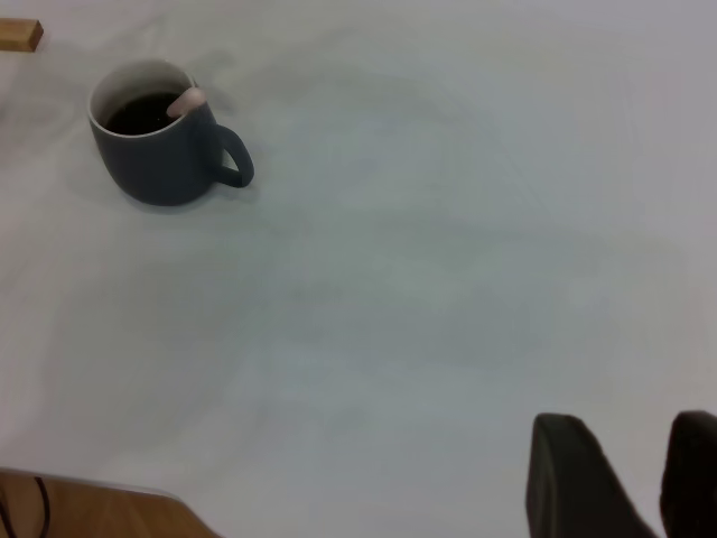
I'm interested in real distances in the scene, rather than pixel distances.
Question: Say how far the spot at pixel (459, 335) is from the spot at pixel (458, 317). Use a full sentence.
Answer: distance from the spot at pixel (459, 335) to the spot at pixel (458, 317) is roughly 1.5 cm

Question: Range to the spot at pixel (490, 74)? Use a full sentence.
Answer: The spot at pixel (490, 74) has a depth from the camera of 66.8 cm.

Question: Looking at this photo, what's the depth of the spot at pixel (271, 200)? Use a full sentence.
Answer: As far as I can tell, the spot at pixel (271, 200) is 58.9 cm from the camera.

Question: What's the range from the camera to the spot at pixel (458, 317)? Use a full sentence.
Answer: As far as I can tell, the spot at pixel (458, 317) is 53.3 cm from the camera.

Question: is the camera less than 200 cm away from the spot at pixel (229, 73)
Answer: Yes.

